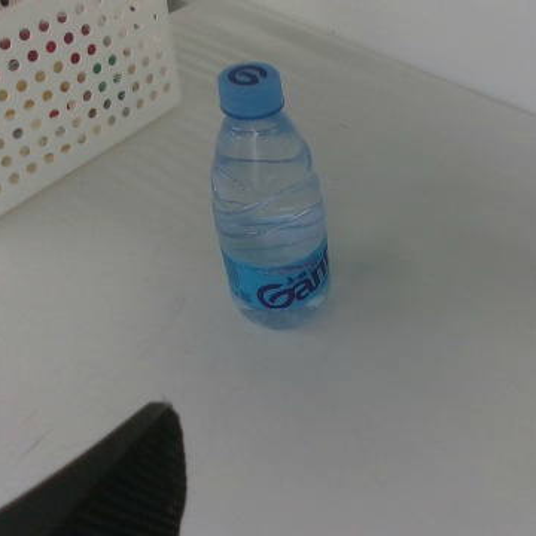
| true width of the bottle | 0.060 m |
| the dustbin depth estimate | 0.470 m |
